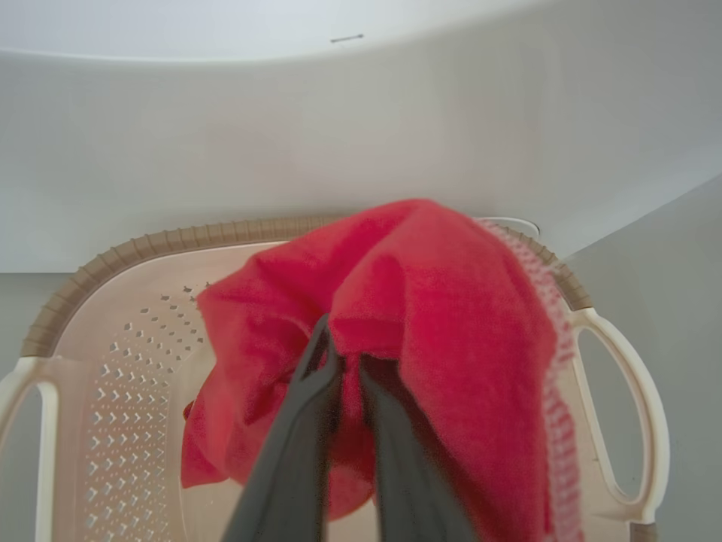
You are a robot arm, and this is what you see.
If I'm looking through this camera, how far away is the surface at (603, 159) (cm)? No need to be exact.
about 19 cm
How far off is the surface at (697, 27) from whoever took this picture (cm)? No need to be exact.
about 11 cm
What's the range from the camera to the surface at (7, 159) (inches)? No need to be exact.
about 6 in
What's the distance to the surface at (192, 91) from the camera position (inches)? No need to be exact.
about 5 in
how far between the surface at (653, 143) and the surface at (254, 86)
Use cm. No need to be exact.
about 19 cm
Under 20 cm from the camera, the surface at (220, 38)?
yes
